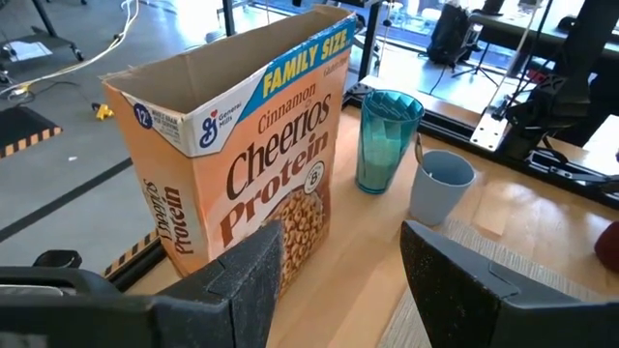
### How far must the jaws travel forward to reach the level of the cup located at (392, 110)? A rough figure will do.
Something like 41 centimetres.

### In the photo, does the cup located at (392, 110) appear to the left of the hand? Reply YES or NO.
NO.

